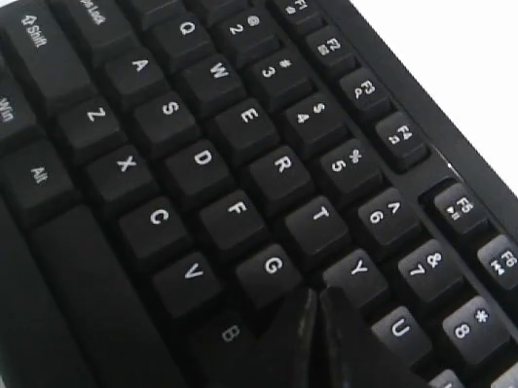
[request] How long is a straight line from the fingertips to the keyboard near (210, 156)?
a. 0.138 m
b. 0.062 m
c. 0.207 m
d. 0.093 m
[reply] b
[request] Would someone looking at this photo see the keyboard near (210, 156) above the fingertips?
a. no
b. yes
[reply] b
